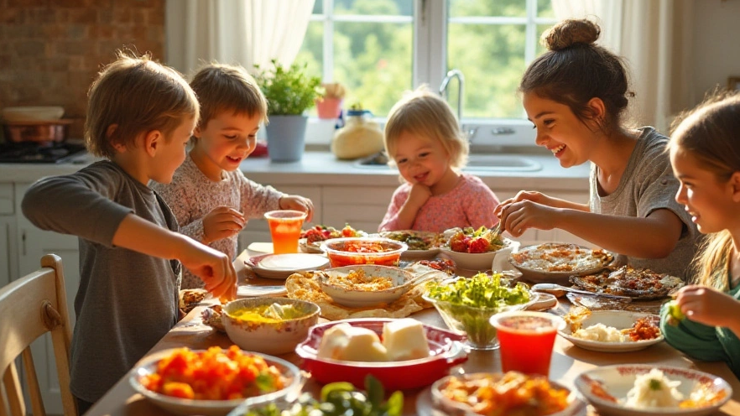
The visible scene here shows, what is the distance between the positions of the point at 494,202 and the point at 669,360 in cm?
148

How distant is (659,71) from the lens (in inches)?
141

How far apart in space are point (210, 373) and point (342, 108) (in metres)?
2.83

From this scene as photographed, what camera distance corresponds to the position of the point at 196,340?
1.62 meters

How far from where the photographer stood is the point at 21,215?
338 centimetres

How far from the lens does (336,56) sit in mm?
4113

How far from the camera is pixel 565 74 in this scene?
2271 mm

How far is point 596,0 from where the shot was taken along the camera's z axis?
12.1ft

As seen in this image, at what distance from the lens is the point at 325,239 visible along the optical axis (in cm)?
243

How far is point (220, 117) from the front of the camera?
2.48 m

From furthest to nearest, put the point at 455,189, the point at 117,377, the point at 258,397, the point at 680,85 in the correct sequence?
the point at 680,85
the point at 455,189
the point at 117,377
the point at 258,397

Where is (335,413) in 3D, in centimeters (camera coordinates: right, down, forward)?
(-4, 25, 116)

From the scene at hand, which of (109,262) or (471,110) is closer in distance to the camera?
(109,262)

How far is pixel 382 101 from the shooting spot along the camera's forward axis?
4134 mm

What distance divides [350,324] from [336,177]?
72.6 inches

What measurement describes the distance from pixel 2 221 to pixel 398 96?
1.65 metres

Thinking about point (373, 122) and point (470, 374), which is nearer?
point (470, 374)

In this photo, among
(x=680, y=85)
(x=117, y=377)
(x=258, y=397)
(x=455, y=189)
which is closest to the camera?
(x=258, y=397)

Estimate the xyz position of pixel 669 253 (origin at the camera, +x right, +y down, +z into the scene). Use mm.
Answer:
(671, 102, 2085)

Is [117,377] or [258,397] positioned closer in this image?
[258,397]

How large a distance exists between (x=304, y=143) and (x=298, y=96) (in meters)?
0.20

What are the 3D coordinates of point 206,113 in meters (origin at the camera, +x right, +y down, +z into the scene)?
(-0.42, -0.25, 2.50)

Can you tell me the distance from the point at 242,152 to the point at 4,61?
1.99 meters
